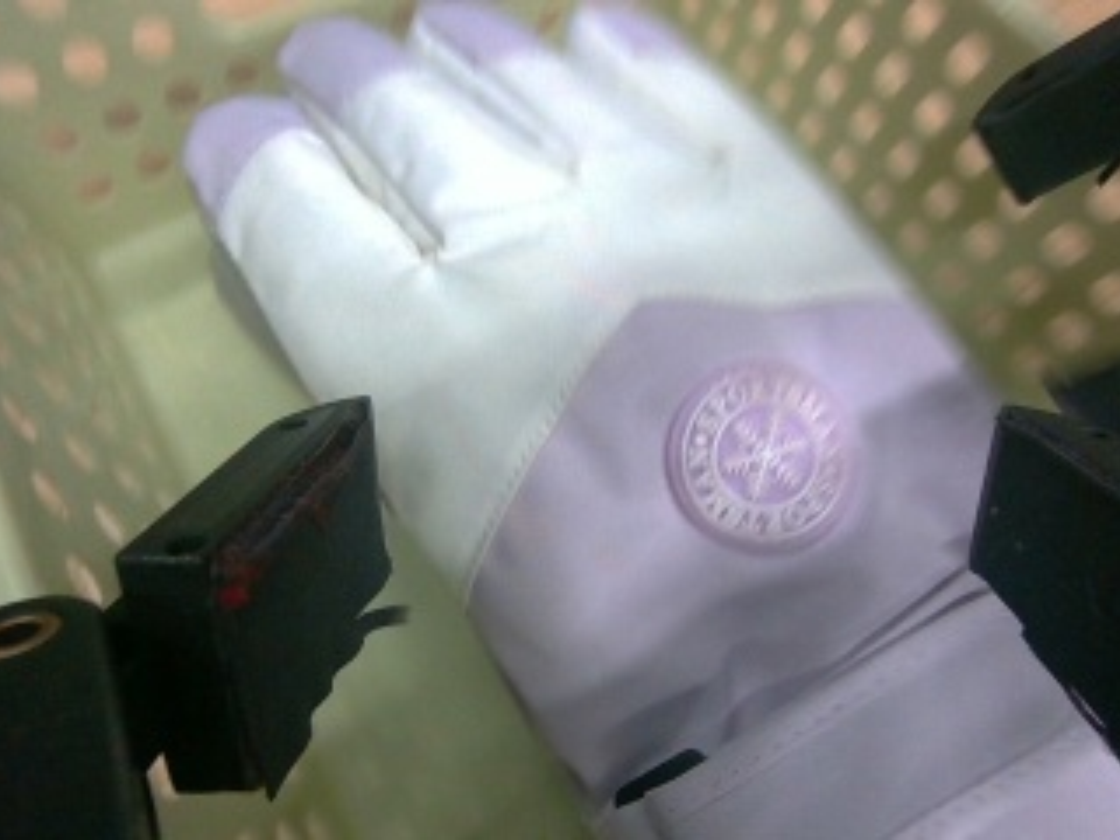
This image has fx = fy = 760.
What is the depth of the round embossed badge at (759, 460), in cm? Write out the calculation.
Actual size ≈ 2.7 cm
Endpoints: (759, 365), (759, 547)
Size in the image = 547 - 365 = 182 px
Depth = focal length · actual size / size in the image = 760 · 2.7 / 182 = 11.3 cm
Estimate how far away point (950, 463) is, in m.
0.122
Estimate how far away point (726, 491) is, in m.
0.105
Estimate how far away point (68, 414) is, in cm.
14.1
